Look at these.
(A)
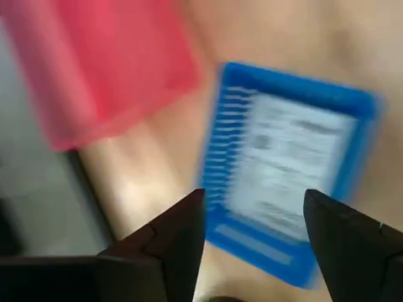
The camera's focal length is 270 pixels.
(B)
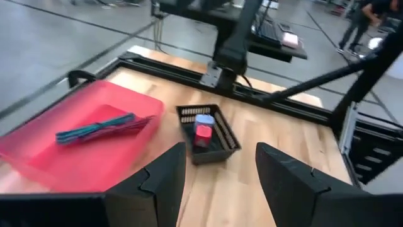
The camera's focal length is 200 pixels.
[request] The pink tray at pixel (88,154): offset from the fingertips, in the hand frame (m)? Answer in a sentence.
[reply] The move is 0.246 m to the left, 0.161 m down and 0.264 m forward.
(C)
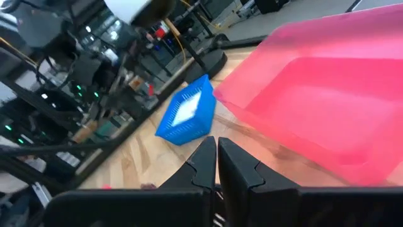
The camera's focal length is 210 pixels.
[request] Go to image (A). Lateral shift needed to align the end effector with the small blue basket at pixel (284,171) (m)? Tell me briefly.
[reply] Should be 0.032 m to the right.
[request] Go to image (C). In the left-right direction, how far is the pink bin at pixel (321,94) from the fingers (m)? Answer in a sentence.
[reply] I'd say 0.160 m to the right.
